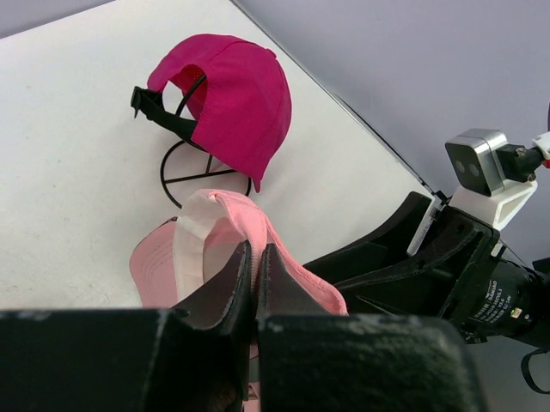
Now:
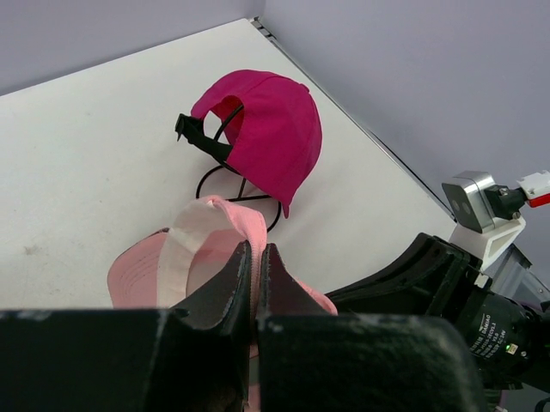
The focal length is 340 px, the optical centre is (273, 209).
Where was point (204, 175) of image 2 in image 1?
[167, 151]
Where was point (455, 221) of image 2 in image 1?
[421, 184]
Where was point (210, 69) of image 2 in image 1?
[165, 32]
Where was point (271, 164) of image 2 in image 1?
[241, 139]
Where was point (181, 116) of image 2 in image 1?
[137, 89]
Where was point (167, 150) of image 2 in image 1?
[123, 125]
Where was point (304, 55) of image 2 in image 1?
[265, 14]
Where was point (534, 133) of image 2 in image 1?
[498, 94]
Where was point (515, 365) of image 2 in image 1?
moved
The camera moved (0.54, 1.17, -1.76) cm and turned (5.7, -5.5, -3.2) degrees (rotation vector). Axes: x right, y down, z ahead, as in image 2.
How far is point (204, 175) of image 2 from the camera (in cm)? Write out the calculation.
Same point in image 1: (167, 151)
Lens distortion: small
With the camera's turn undone = (167, 151) rotated by (-5.7, 5.5, 3.2) degrees = (205, 182)
Disparity in y = 182 - 175 = 7 px, too small to triangulate
Depth ~ 56.9 cm
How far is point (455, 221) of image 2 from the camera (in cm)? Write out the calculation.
Same point in image 1: (421, 184)
Lens distortion: small
With the camera's turn undone = (421, 184) rotated by (-5.7, 5.5, 3.2) degrees = (462, 227)
Disparity in x = 462 - 455 = 7 px, too small to triangulate
Depth ~ 70.8 cm
